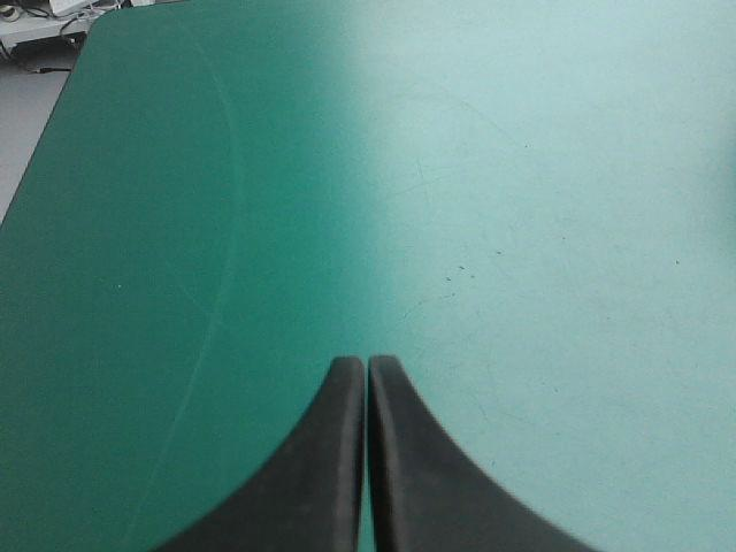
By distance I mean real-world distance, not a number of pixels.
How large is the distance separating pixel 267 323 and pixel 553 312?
0.629 feet

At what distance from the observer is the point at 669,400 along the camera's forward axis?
0.33m

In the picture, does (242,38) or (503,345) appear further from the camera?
(242,38)

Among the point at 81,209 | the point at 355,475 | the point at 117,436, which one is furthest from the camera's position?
the point at 81,209

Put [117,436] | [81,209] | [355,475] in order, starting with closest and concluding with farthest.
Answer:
[355,475] → [117,436] → [81,209]

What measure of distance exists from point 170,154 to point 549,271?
0.34 m

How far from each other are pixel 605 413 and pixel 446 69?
1.156ft

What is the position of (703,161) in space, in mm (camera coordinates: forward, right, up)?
(446, 263, 67)

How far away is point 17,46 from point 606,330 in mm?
2453

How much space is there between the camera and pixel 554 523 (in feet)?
0.98

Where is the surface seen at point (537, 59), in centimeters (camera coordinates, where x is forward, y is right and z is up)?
(54.8, 16.6, 18.1)

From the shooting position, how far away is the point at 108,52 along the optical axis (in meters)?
0.63

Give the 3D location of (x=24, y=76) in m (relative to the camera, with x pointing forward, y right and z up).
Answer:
(2.142, -1.262, 0.640)

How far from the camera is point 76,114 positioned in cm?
56.1

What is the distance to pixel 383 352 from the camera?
36.8cm

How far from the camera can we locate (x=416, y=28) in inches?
23.68

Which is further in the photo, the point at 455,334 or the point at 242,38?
the point at 242,38

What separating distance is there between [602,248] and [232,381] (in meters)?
0.27

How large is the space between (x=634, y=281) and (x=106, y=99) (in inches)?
19.96

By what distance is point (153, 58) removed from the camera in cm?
61.2

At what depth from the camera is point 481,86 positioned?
20.88 inches

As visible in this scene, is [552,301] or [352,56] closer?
[552,301]

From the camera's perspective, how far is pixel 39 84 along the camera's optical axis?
2100 mm
